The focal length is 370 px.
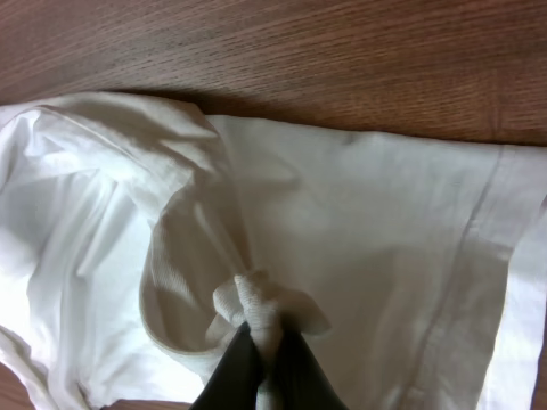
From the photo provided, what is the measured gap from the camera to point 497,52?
0.562 feet

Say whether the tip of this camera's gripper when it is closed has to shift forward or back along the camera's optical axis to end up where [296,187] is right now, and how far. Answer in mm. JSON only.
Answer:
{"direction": "forward", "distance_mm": 142}

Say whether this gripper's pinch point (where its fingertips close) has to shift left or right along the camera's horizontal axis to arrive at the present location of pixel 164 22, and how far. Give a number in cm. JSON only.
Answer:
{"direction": "left", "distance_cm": 6.7}

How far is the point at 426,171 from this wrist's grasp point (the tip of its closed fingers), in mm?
148

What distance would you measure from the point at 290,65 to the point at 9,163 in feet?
0.86

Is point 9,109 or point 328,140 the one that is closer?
point 328,140

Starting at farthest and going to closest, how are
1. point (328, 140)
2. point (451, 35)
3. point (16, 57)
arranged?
point (16, 57), point (328, 140), point (451, 35)

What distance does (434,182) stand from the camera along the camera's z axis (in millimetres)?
204

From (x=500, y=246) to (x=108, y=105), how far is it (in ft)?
0.86

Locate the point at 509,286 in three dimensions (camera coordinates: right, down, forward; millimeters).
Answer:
(136, 47, 210)

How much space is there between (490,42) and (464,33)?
0.49 inches

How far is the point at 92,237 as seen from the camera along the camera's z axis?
312 mm

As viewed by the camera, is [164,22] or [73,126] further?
[73,126]

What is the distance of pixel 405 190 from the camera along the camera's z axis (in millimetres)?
213

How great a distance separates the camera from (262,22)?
0.675ft

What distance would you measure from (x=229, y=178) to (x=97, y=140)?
0.10 meters

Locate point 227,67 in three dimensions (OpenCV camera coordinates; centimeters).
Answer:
(-2.8, -8.3, 22.4)

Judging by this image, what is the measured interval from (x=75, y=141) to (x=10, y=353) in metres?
0.32

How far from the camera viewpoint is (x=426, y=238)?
21.8cm

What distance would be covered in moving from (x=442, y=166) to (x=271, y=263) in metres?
0.12

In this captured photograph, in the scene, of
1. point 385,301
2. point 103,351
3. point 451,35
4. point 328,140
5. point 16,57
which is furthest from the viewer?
point 103,351

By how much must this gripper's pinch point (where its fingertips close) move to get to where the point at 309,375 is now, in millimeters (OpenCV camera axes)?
(6, -5, -30)

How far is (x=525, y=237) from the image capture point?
198 millimetres

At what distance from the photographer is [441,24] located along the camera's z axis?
175mm

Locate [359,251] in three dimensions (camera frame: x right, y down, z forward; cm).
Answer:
(5.5, 3.0, 23.6)

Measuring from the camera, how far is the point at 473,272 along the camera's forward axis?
0.707 ft
